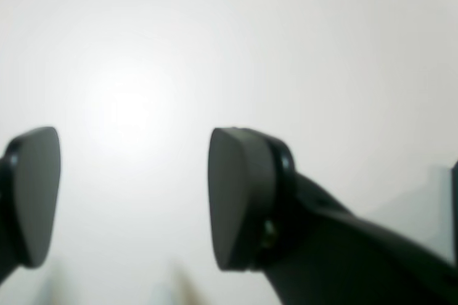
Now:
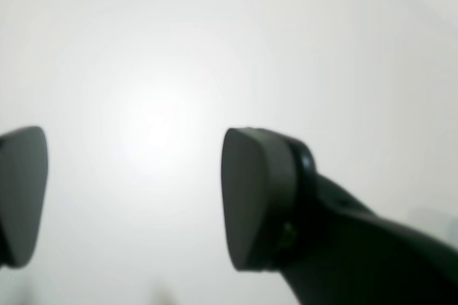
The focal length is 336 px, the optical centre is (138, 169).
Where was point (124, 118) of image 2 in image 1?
[30, 91]
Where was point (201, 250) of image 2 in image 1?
[120, 225]
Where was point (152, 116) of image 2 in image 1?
[62, 86]
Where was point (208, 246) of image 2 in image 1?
[126, 220]
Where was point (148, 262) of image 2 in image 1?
[63, 244]
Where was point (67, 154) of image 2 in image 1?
out of view
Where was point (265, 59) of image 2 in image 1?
[183, 15]
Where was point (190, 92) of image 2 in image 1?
[103, 56]
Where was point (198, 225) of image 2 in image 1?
[116, 199]
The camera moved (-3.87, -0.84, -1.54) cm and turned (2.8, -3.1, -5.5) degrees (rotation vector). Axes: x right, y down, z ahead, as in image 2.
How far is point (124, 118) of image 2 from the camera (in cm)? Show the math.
Same point in image 1: (30, 91)
Lens distortion: small
Corrected for the turn = (30, 91) rotated by (-2.8, 3.1, 5.5) degrees = (58, 100)
Shift in x = 58 − 124 = -66 px
Pixels from centre = 58 − 138 = -80 px
Depth = (focal length × move right − pixels from centre × move ahead) / shift = (336 × (-3.87) − (-80) × (-1.54)) / (-66) = (-1300.32 − 123.2) / (-66) = -1423.52 / (-66) = 21.6 cm
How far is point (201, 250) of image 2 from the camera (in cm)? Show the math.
Same point in image 1: (120, 225)
Lens distortion: small
Corrected for the turn = (120, 225) rotated by (-2.8, 3.1, 5.5) degrees = (132, 241)
Shift in x = 132 − 201 = -69 px
Pixels from centre = 132 − 138 = -6 px
Depth = (focal length × move right − pixels from centre × move ahead) / shift = (336 × (-3.87) − (-6) × (-1.54)) / (-69) = (-1300.32 − 9.24) / (-69) = -1309.56 / (-69) = 19.0 cm
